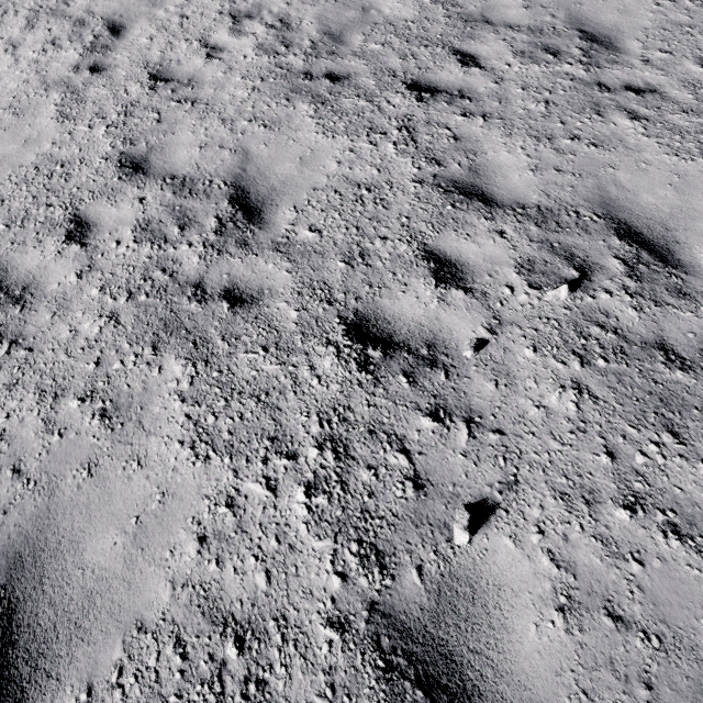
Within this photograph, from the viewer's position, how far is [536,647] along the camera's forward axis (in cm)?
194

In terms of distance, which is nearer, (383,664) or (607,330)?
(383,664)

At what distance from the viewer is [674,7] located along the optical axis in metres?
5.54

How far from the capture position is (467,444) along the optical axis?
252 centimetres

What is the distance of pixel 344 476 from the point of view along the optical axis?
247cm

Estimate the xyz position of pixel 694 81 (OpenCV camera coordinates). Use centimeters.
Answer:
(455, -358, 466)

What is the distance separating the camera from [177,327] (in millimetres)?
3230

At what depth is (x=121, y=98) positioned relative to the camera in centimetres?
538

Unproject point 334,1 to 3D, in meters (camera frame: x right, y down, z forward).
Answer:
(-0.31, -6.32, 6.35)

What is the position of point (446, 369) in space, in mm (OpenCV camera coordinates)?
(767, 146, 2836)

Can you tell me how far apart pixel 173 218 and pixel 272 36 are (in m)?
4.32

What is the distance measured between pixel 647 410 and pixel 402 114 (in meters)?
4.41

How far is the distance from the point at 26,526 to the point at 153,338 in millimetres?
1596

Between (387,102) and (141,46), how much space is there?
4751mm

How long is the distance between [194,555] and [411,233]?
10.9 feet

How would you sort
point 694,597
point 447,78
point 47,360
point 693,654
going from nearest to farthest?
point 693,654, point 694,597, point 47,360, point 447,78

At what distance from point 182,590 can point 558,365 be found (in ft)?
10.2

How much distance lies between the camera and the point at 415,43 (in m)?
5.55

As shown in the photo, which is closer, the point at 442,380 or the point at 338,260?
the point at 442,380

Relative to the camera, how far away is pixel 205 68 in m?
5.64

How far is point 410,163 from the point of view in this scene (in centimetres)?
419

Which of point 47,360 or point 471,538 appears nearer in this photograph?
point 471,538

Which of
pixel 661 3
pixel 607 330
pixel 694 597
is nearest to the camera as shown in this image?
pixel 694 597
